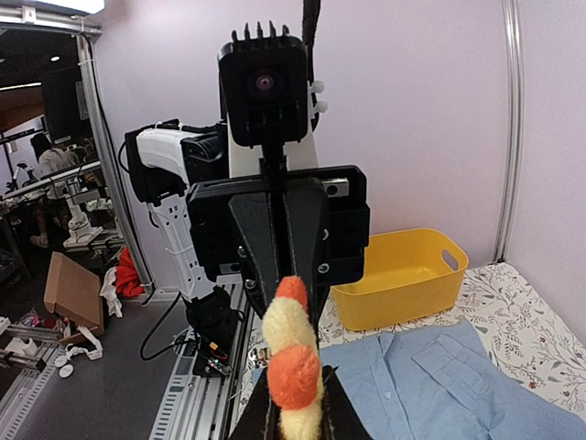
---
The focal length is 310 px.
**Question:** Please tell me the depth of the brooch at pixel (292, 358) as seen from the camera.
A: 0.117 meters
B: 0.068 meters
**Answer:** B

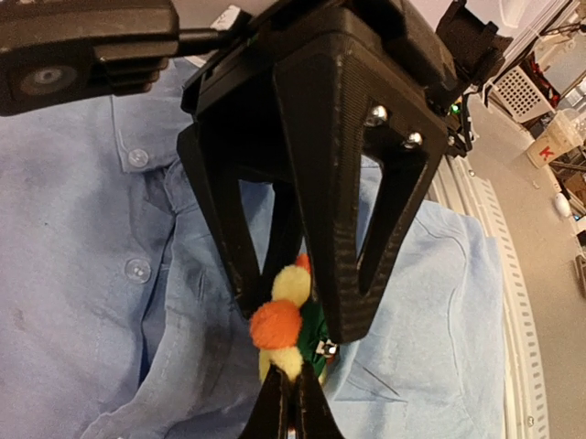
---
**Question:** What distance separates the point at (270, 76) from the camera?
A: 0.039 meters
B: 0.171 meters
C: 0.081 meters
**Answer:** C

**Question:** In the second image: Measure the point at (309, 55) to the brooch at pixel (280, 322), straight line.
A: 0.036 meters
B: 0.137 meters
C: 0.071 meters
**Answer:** C

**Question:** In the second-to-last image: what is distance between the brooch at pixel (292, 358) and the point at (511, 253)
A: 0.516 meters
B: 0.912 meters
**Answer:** B

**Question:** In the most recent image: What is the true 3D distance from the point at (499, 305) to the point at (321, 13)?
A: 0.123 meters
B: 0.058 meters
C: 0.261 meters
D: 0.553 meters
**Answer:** C

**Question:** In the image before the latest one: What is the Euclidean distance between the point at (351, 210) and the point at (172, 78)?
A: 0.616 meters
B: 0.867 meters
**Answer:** A

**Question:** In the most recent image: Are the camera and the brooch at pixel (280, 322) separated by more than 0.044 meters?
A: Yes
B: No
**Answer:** A

